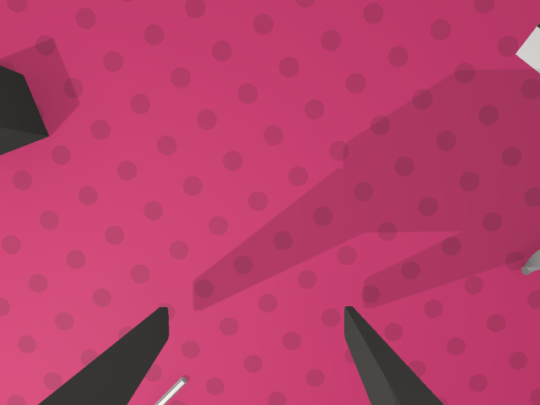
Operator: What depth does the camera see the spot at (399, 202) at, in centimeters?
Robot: 16 cm
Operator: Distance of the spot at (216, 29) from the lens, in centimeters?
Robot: 16 cm
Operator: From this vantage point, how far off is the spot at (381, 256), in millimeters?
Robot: 164 mm
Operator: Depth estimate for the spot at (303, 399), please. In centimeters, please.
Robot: 17 cm
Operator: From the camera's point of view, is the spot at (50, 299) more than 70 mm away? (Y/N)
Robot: Y
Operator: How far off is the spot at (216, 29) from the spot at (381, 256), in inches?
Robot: 5 in
